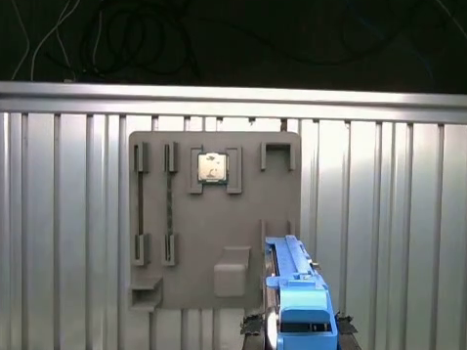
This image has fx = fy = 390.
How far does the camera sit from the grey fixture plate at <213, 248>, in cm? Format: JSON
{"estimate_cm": 47.4}

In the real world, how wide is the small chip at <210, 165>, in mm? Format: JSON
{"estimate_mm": 35}

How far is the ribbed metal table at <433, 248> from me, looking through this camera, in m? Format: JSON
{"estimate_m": 0.491}

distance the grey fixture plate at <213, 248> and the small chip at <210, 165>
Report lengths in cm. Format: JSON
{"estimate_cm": 10.2}

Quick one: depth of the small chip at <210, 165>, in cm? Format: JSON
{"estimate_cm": 45.9}

